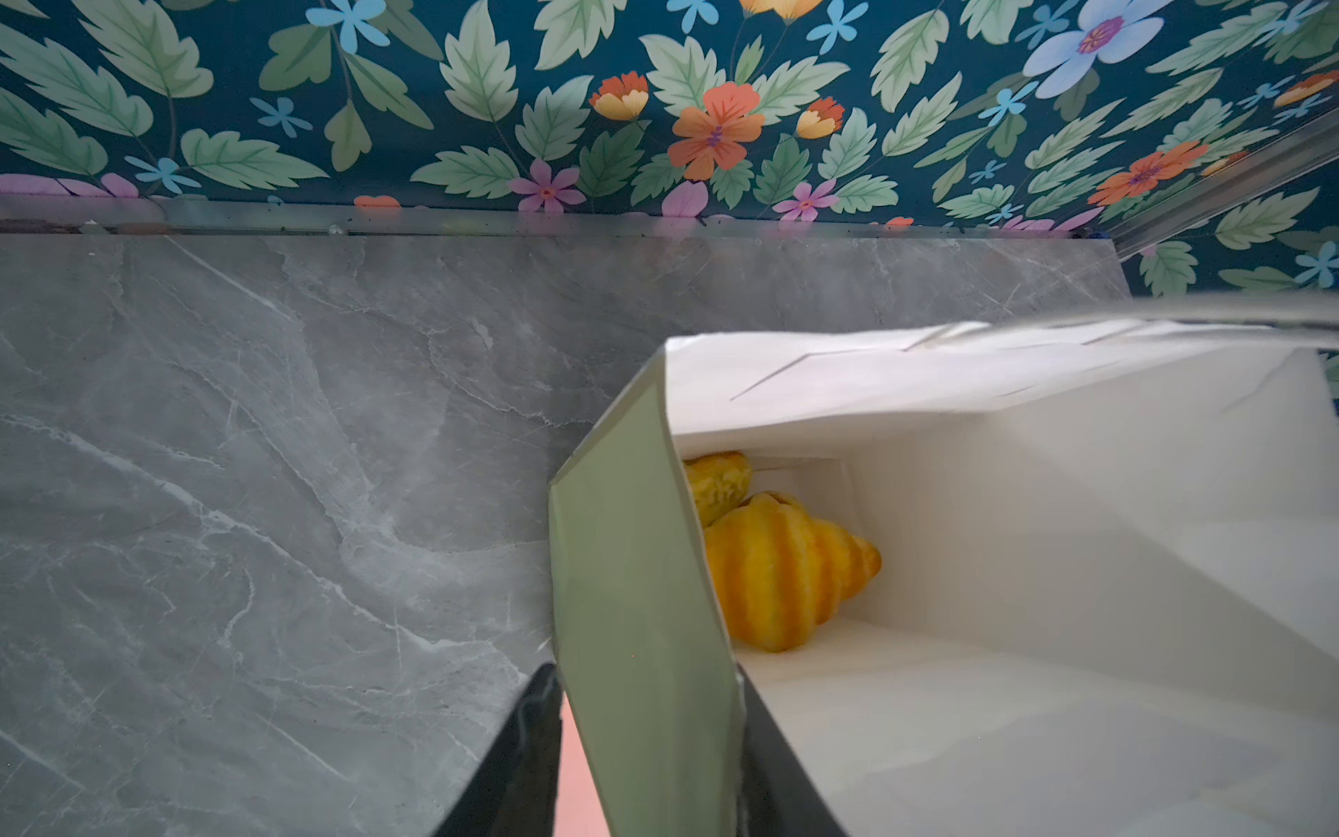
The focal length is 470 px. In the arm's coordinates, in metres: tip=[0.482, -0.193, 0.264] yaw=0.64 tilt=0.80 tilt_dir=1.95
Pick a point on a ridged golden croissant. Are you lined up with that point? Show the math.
Ridged golden croissant: at (787, 579)
Where the gripper would land if lowered vertically: (546, 612)
Gap right in the image ≈ 0.116 m
Gap up in the image ≈ 0.018 m
Image right, in the arm's axes = (cos(yaw), sin(yaw)) = (cos(0.64), sin(0.64)) = (0.802, 0.597)
Image up, in the arm's axes = (-sin(yaw), cos(yaw)) = (-0.597, 0.802)
Move = gap right × image right + gap up × image up = 0.116 × (0.802, 0.597) + 0.018 × (-0.597, 0.802) = (0.082, 0.084) m
New position = tip + move = (0.482, -0.193) + (0.082, 0.084) = (0.564, -0.109) m
Distance to move = √(0.082² + 0.084²) = 0.117 m
Lined up (within 0.02 m)? 0.117 ≥ 0.02, so no
